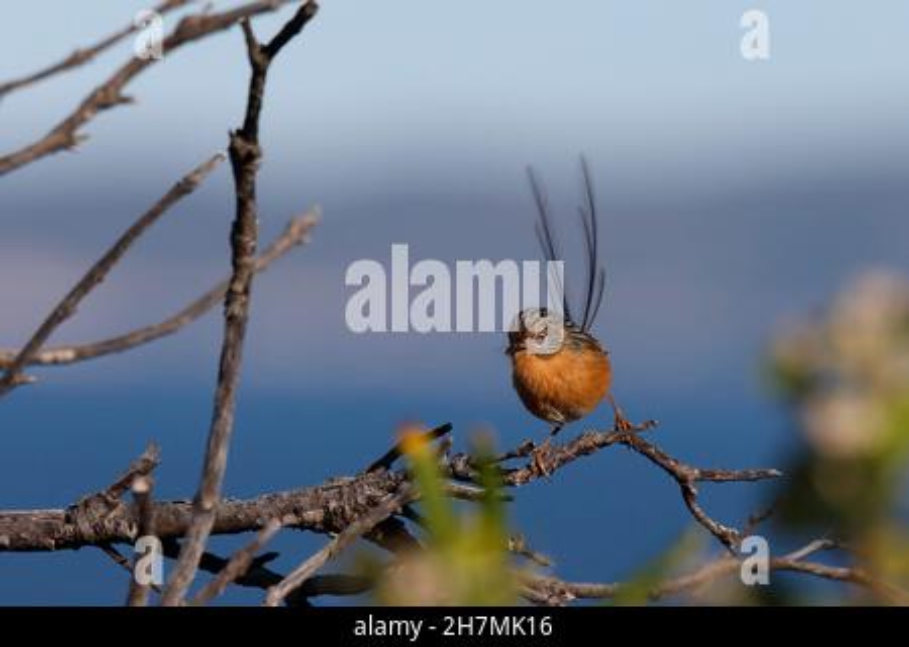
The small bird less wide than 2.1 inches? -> Yep
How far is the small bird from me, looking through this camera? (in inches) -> 33 inches
